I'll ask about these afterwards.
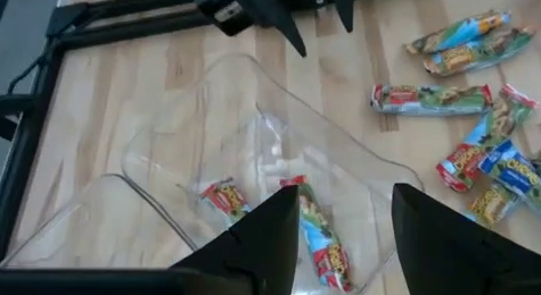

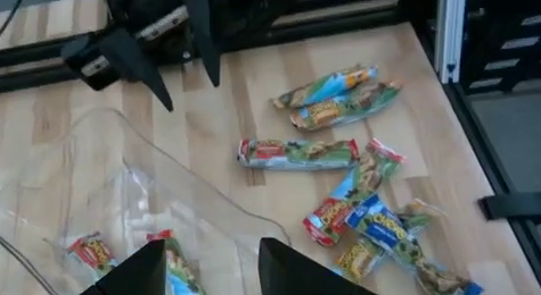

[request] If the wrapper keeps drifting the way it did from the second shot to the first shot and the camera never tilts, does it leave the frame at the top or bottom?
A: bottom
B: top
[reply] B
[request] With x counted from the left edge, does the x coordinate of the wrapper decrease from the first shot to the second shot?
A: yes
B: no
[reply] A
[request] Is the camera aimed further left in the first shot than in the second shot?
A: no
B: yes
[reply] B
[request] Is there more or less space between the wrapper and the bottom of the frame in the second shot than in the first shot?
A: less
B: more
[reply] A
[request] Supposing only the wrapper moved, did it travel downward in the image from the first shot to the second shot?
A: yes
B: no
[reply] A
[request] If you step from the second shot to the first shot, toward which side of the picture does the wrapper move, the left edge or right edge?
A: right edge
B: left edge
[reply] A
